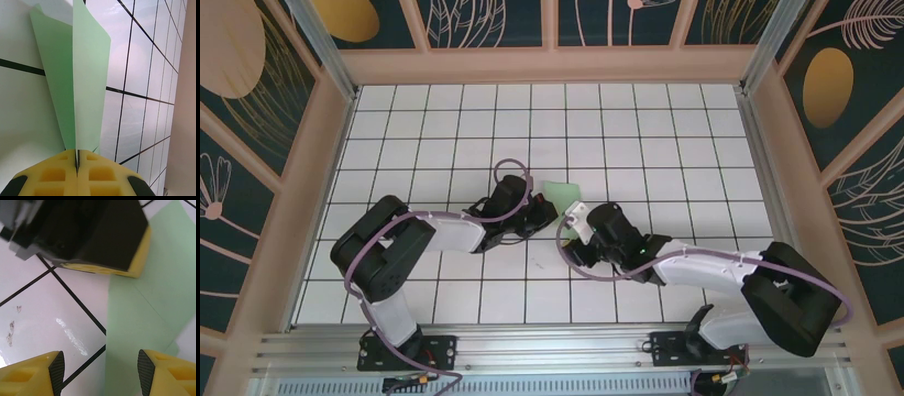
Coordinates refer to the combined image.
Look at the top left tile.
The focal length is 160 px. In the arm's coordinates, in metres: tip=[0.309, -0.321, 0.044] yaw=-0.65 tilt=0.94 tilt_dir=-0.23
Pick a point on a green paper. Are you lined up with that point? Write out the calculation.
Green paper: at (84, 81)
Spot straight below the gripper: (39, 143)
Error right in the image ≈ 0.050 m
Error up in the image ≈ 0.042 m
Image right, in the arm's axes = (cos(yaw), sin(yaw)) = (cos(-0.65), sin(-0.65)) = (0.796, -0.605)
Image up, in the arm's axes = (-sin(yaw), cos(yaw)) = (0.605, 0.796)
Move = error right · image right + error up · image up = 0.050 · (0.796, -0.605) + 0.042 · (0.605, 0.796) = (0.065, 0.003) m
New position = tip + move = (0.309, -0.321) + (0.065, 0.003) = (0.374, -0.318) m
Distance to move = √(0.065² + 0.003²) = 0.065 m
Lined up (within 0.02 m)? 0.065 ≥ 0.02, so no
